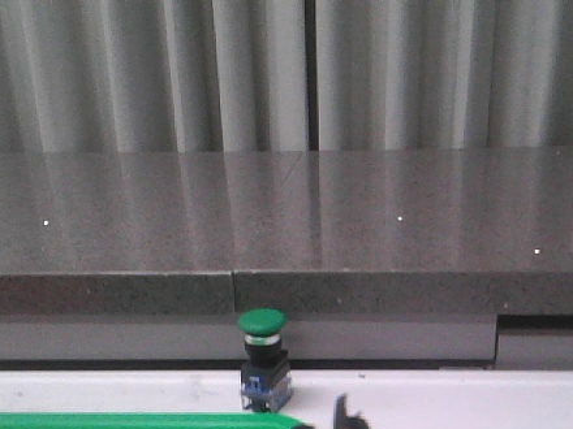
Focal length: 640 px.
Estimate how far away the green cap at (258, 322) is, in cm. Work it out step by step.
Actual size ≈ 3.5 cm
Edge pixels: (238, 322), (284, 322)
Apparent size = 284 − 238 = 46 px
Depth = focal length × actual size ÷ apparent size = 640 × 3.5 ÷ 46 = 48.7 cm
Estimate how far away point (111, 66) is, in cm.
108.7
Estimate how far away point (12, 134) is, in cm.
118.8
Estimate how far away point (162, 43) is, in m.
1.11
